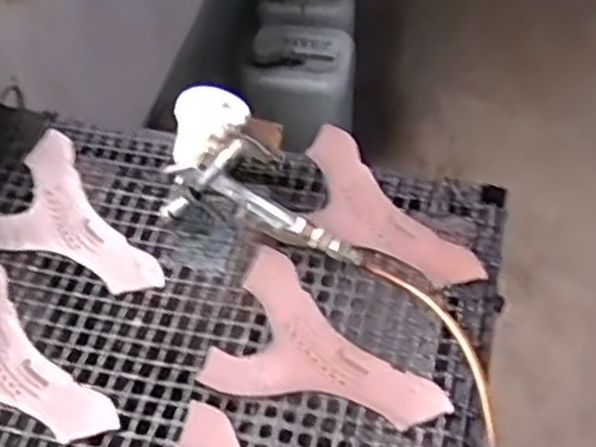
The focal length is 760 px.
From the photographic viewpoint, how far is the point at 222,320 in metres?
0.721

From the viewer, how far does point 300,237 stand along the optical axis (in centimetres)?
73.9

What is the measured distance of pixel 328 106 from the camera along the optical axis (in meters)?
1.603

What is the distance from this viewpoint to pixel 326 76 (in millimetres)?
1588

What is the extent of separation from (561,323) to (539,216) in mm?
242

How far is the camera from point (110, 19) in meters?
1.155

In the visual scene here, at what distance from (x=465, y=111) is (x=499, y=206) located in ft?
4.098

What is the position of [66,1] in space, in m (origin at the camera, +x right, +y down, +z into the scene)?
(-0.311, -0.298, 1.019)

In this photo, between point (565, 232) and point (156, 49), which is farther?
point (565, 232)

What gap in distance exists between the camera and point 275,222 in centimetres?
73.3

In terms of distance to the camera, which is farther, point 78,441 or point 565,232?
point 565,232

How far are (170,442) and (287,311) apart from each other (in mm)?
161

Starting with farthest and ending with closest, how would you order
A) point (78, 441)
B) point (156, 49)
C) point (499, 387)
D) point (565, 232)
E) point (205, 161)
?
point (565, 232)
point (499, 387)
point (156, 49)
point (205, 161)
point (78, 441)

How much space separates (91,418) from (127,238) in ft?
0.621

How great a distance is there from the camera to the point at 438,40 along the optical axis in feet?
6.150

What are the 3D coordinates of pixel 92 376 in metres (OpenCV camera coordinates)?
(-0.187, 0.139, 0.693)

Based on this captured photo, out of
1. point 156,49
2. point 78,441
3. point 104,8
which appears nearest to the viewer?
point 78,441

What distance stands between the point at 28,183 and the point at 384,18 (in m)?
1.251

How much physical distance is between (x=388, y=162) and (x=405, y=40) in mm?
338

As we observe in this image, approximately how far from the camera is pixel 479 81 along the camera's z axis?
1.920 metres

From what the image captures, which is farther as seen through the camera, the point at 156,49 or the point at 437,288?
the point at 156,49

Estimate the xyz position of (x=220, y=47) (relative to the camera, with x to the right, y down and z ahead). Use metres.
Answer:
(-0.164, -0.372, 1.598)

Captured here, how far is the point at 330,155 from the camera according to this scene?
0.798 meters
